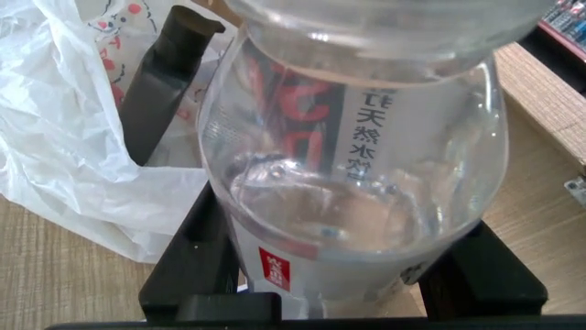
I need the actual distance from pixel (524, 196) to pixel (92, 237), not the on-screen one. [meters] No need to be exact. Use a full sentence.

The direct distance between pixel (524, 196) and pixel (92, 237) works out to 0.34m.

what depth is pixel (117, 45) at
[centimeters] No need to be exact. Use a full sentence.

Measured from the camera, pixel (117, 45) is 29cm away.

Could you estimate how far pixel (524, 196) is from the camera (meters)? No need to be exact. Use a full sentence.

From the viewpoint of this photo, pixel (524, 196) is 0.26m away.

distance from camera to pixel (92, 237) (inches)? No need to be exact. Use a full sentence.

Looking through the camera, pixel (92, 237) is about 7in away.

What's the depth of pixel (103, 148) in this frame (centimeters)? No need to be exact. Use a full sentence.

In camera coordinates, pixel (103, 148) has a depth of 15cm.

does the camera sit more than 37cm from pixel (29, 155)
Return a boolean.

False

